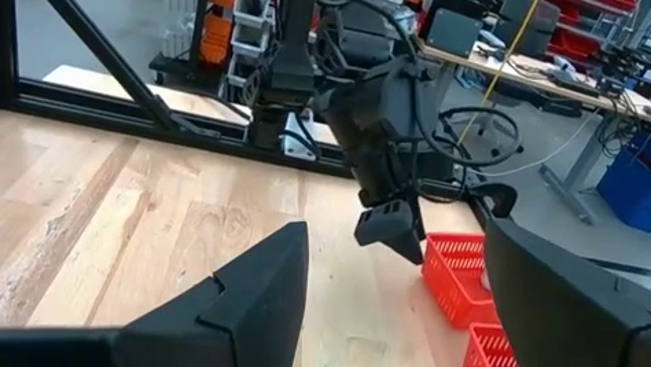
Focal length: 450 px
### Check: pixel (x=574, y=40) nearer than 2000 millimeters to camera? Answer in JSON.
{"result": false}

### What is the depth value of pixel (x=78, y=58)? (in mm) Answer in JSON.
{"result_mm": 2572}

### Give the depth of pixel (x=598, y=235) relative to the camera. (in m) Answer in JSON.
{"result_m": 2.665}

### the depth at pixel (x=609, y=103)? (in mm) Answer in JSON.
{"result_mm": 2293}

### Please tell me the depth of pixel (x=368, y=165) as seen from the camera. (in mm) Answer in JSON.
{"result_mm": 456}

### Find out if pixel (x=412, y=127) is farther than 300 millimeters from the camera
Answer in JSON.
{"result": true}

